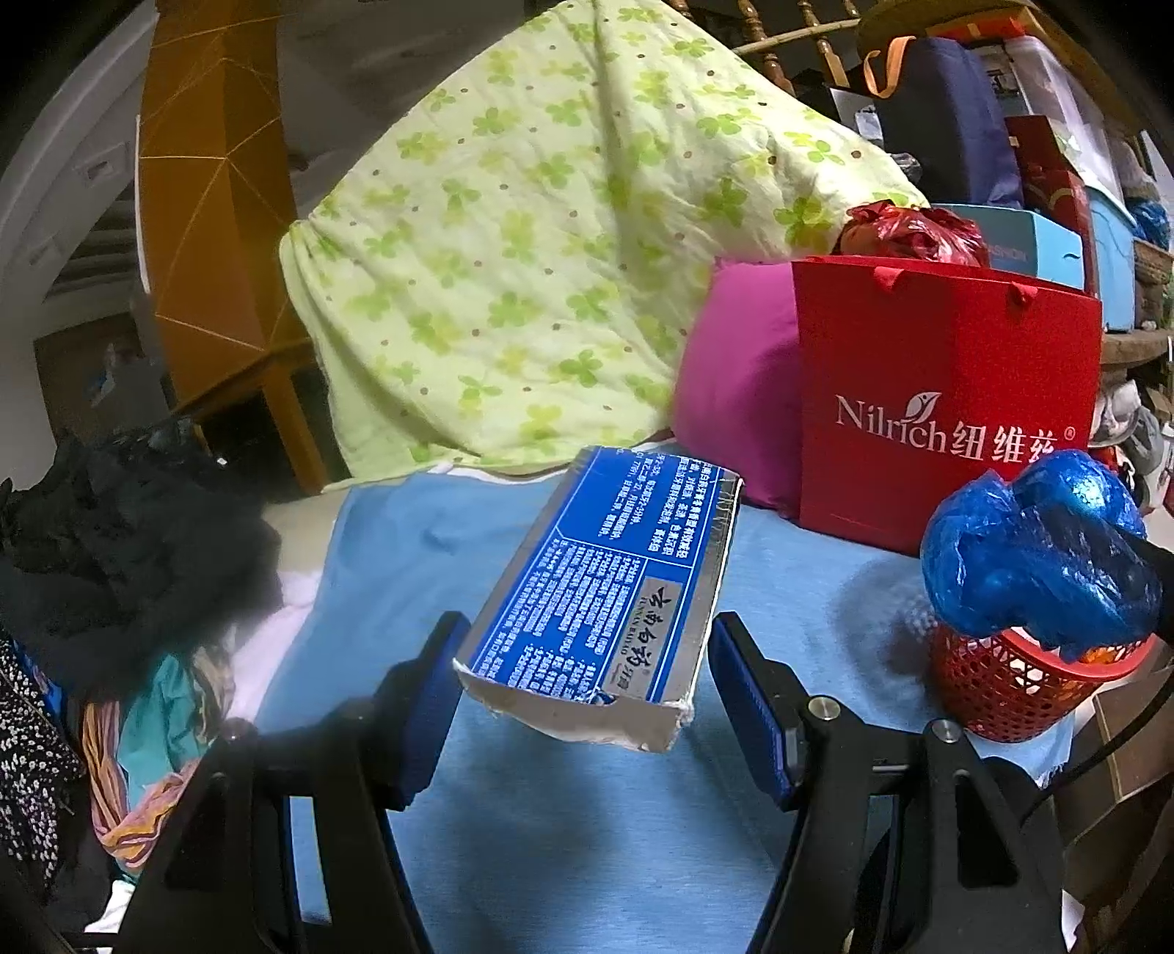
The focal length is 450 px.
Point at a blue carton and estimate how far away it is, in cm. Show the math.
Position in the image: (601, 594)
Opposite edges: (506, 567), (713, 619)
Span in the image = √((713 - 506)² + (619 - 567)²) = 213 px
Real span ≈ 5.6 cm
Depth = focal length × real span / span in the image = 450 × 5.6 / 213 = 11.8 cm
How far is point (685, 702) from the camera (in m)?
0.088
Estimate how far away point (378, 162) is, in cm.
86.7
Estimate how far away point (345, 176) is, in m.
0.873
